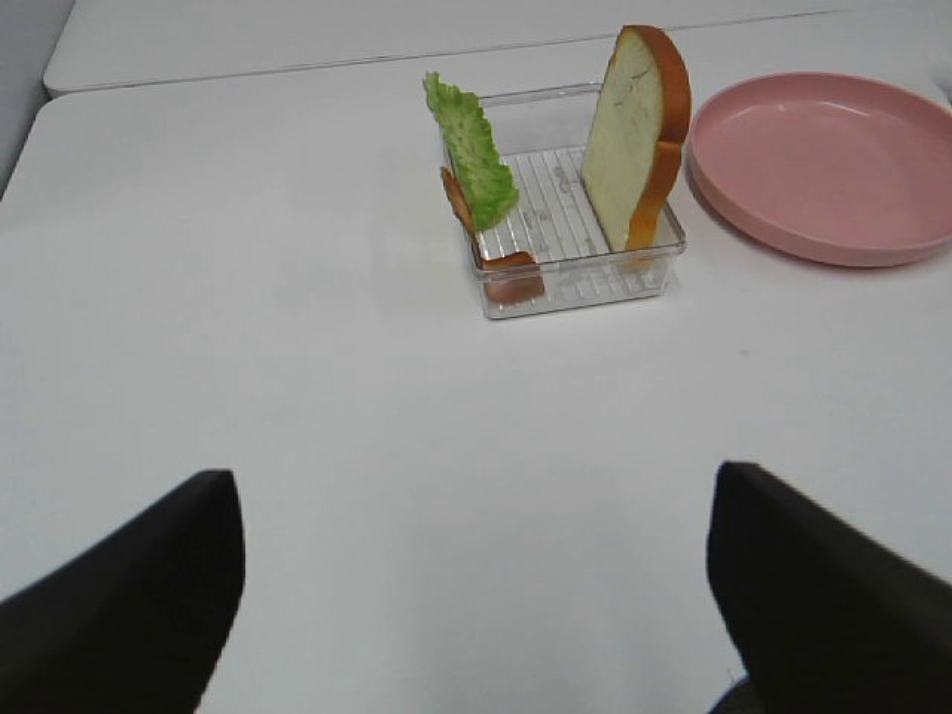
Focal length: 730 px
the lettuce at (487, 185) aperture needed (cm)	3.0
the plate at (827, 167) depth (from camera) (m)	0.567
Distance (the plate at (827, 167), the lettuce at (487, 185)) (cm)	26.9
